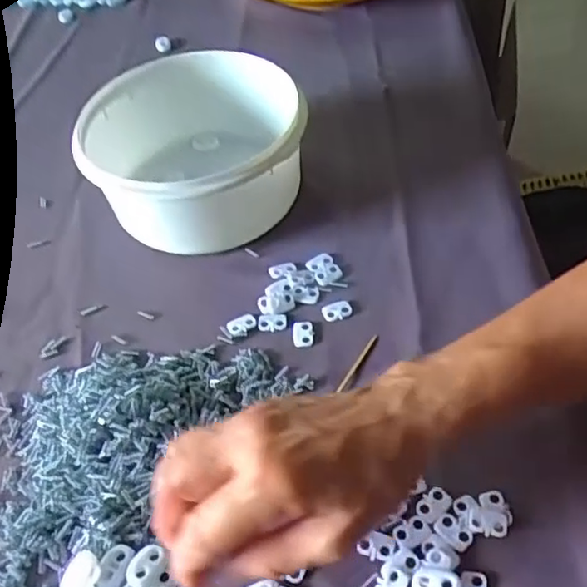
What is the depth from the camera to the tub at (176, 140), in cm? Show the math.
Edge pixels: (71, 152), (299, 152)
Real size parallel to the image plane ≈ 16.9 cm
Size in pixels = 299 - 71 = 228 px
Focal length ≈ 620 px
Depth = focal length * real size / size in pixels = 620 * 16.9 / 228 = 46.0 cm
